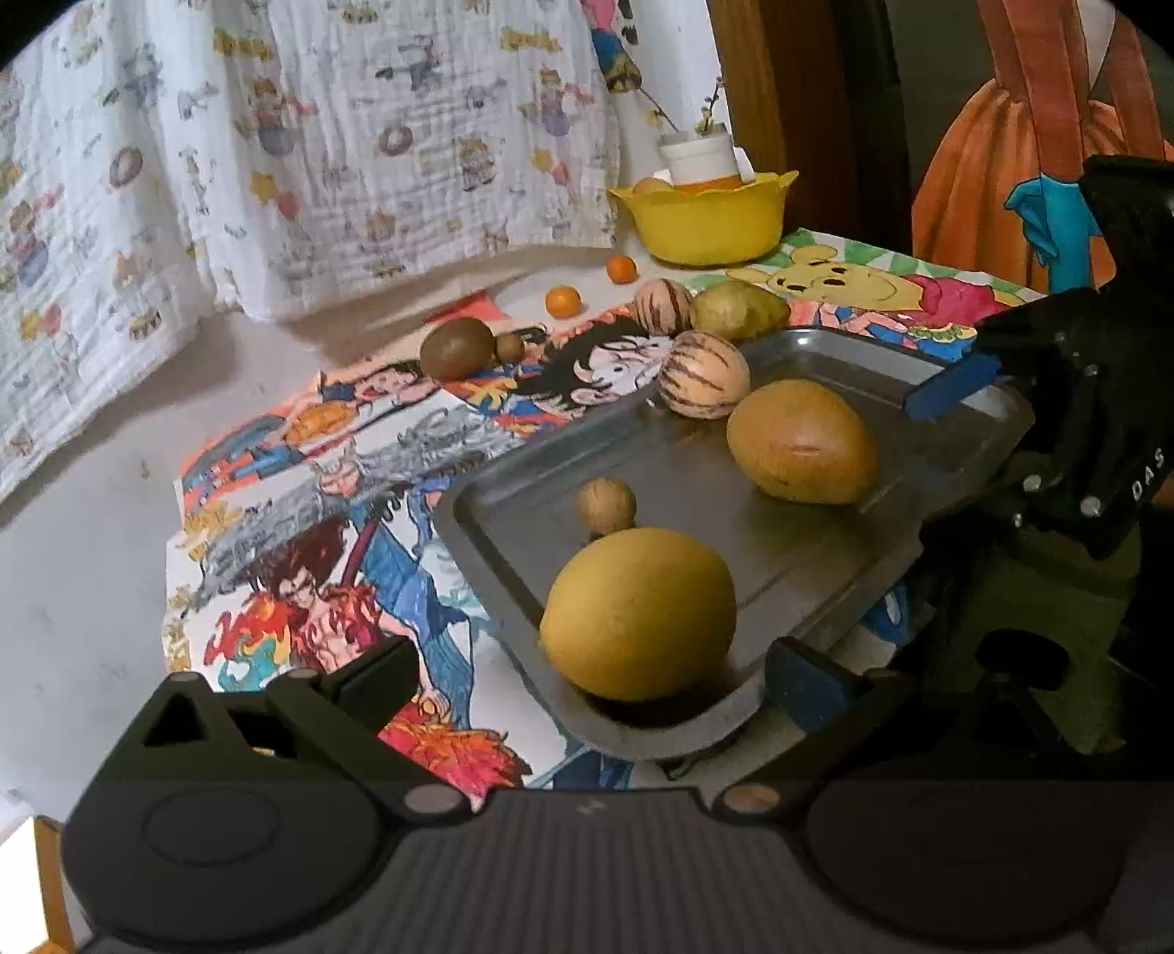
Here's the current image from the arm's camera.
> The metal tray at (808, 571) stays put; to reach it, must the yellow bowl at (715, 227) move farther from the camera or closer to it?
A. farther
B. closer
B
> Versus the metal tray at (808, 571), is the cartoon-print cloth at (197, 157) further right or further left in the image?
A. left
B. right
A
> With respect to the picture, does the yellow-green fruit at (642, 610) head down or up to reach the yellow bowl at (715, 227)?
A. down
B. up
B
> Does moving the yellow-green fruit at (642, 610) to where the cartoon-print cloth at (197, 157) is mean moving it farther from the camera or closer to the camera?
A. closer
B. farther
B
